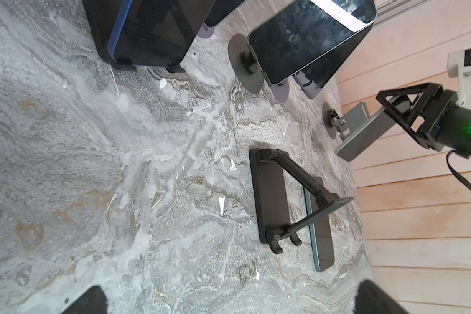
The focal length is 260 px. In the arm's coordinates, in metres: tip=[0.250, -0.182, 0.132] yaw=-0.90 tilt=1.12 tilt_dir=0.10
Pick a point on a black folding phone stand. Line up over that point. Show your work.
Black folding phone stand: at (269, 160)
Going straight down, the gripper lands at: (87, 285)
Error right in the picture ≈ 0.206 m
Error up in the picture ≈ 0.133 m
Picture right, in the arm's axes = (cos(yaw), sin(yaw)) = (cos(-0.90), sin(-0.90)) = (0.622, -0.783)
Picture up, in the arm's axes = (-sin(yaw), cos(yaw)) = (0.783, 0.622)
Move = error right × picture right + error up × picture up = 0.206 × (0.622, -0.783) + 0.133 × (0.783, 0.622) = (0.232, -0.079) m
New position = tip + move = (0.250, -0.182) + (0.232, -0.079) = (0.482, -0.261) m
Length of the move = √(0.232² + (-0.079)²) = 0.245 m
Already lined up (within 0.02 m)? 0.245 ≥ 0.02, so no
